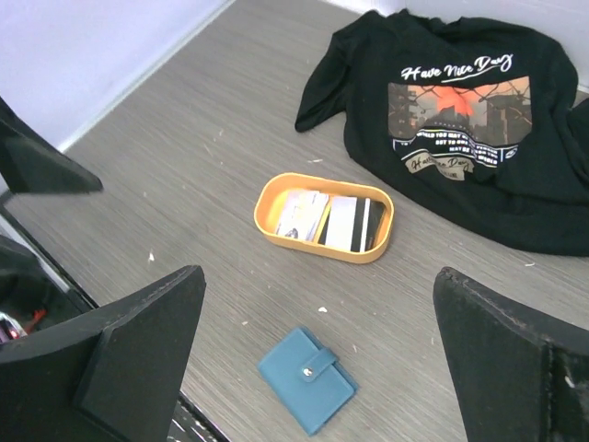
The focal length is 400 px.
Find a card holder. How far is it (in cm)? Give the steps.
Pixel: (313, 386)
Edge pixels: (279, 343), (335, 412)
Apparent size = sqrt((335 - 279)**2 + (412 - 343)**2) = 89 px
Real size ~ 10.4 cm
Distance from the camera = focal length * real size / apparent size = 400 * 10.4 / 89 = 46.7 cm
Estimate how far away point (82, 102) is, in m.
0.803
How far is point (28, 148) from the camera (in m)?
0.298
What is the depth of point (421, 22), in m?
0.717
